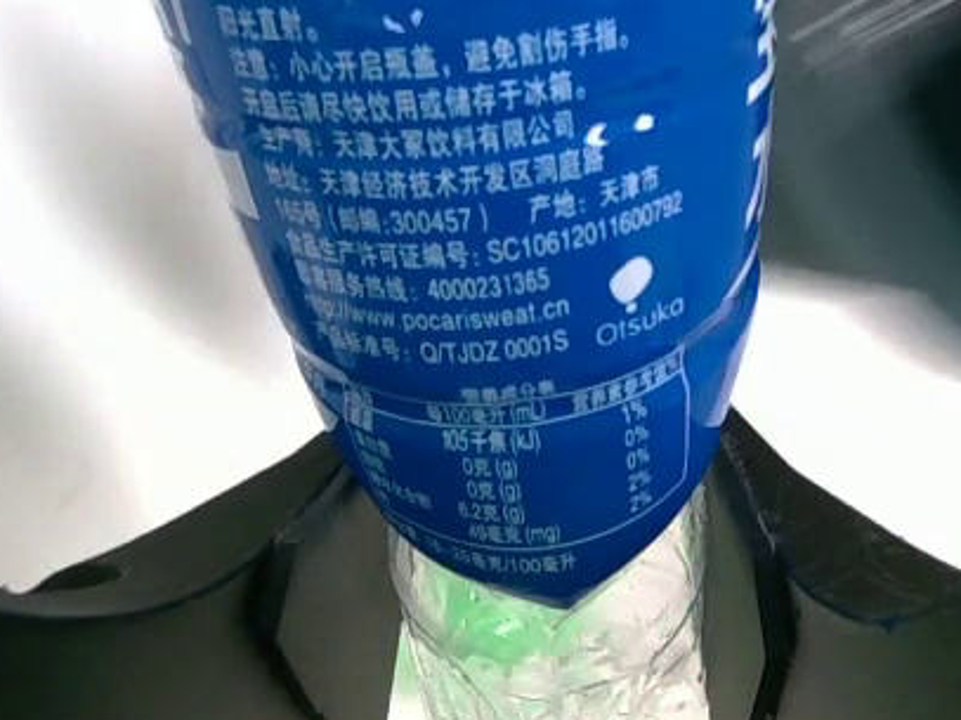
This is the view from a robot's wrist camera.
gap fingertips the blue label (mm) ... 93
